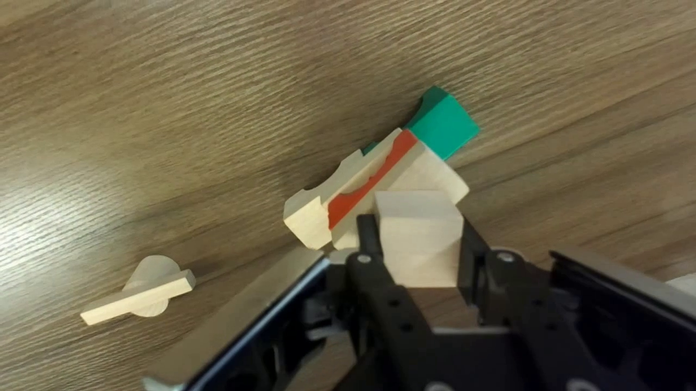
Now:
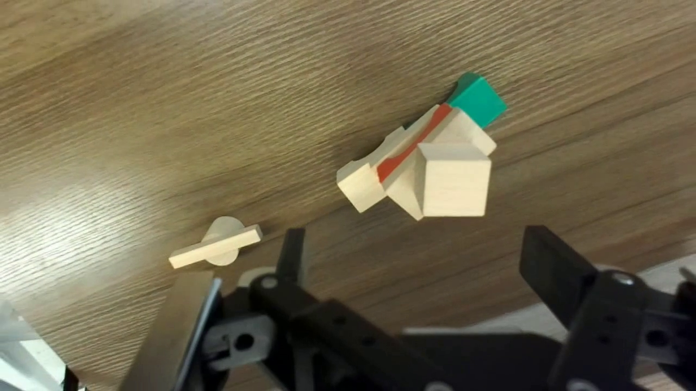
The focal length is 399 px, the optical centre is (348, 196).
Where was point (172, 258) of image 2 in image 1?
[85, 314]
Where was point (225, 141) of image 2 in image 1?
[148, 169]
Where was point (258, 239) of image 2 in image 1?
[189, 288]
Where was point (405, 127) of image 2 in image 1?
[363, 151]
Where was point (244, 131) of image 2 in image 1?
[170, 157]
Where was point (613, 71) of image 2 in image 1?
[597, 86]
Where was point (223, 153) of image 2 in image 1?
[147, 183]
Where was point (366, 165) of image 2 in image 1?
[317, 199]
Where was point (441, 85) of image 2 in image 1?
[404, 102]
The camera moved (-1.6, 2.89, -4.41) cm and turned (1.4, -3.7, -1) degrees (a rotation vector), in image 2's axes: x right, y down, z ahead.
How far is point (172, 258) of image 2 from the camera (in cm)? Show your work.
Same point in image 1: (85, 314)
Lens distortion: small
Corrected for the turn = (85, 314) rotated by (-1.4, 3.7, 1) degrees = (117, 316)
Disparity in y = 316 - 258 = 58 px
Pixels from centre = 316 - 196 = 120 px
Depth = (focal length * move down - pixels from centre * move ahead) / disparity = (399 * 2.89 - 120 * (-4.41)) / 58 = (1153.11 - (-529.2)) / 58 = 1682.31 / 58 = 29.0 cm
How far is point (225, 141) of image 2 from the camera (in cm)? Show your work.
Same point in image 1: (148, 169)
Lens distortion: small
Corrected for the turn = (148, 169) rotated by (-1.4, 3.7, 1) degrees = (180, 176)
Disparity in x = 180 - 225 = -45 px
Pixels from centre = 180 - 348 = -168 px
Depth = (focal length * move right - pixels from centre * move ahead) / disparity = (399 * (-1.6) - (-168) * (-4.41)) / (-45) = (-638.4 - 740.88) / (-45) = -1379.28 / (-45) = 30.7 cm
